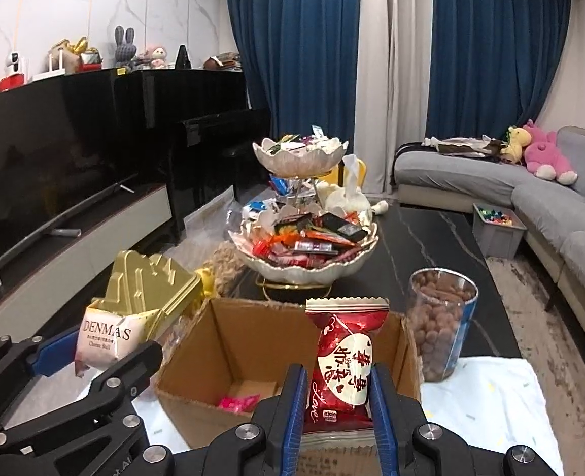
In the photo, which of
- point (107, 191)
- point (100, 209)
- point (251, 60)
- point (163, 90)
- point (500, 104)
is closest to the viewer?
point (100, 209)

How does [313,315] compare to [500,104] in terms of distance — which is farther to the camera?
[500,104]

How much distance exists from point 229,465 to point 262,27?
3007 mm

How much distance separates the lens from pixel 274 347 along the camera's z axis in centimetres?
36.8

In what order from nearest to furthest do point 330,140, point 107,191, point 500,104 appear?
point 330,140
point 107,191
point 500,104

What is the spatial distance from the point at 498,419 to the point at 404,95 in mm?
2544

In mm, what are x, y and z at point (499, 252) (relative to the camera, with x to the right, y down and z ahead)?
(1121, 42, 1446)

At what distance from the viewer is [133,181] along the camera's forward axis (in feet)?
5.771

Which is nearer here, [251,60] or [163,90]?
[163,90]

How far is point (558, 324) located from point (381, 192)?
69.66 inches

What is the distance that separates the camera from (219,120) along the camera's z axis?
191.4 centimetres

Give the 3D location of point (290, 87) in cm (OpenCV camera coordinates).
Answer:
(-5.1, -130.3, 248.1)

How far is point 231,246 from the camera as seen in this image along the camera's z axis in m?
0.770

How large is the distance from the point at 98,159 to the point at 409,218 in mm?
1648

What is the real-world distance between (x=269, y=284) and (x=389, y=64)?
2378mm

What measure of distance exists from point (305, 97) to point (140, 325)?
8.672 feet

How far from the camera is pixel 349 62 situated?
2.271 metres

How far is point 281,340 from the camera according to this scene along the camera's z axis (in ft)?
1.185

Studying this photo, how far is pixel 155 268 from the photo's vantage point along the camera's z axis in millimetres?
444

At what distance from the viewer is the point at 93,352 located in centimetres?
13.6

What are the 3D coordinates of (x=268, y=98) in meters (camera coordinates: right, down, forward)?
(-0.242, -1.238, 2.588)

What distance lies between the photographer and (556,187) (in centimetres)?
142.9
